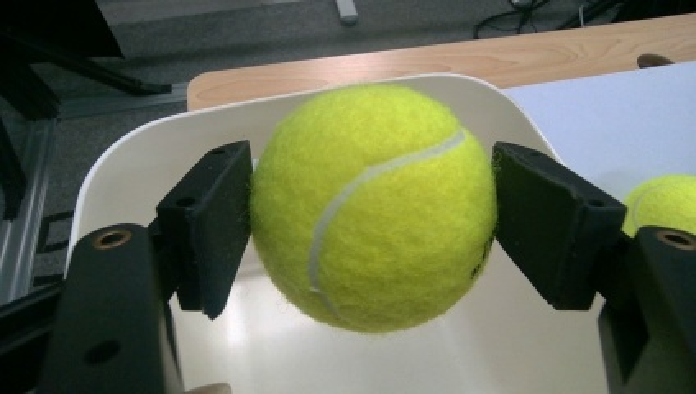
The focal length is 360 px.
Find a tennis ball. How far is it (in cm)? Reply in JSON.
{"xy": [373, 207], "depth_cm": 8.2}
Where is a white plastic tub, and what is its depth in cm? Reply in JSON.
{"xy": [503, 345], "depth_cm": 20.5}
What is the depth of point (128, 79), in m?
1.14
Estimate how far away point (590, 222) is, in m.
0.07
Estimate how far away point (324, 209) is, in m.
0.09
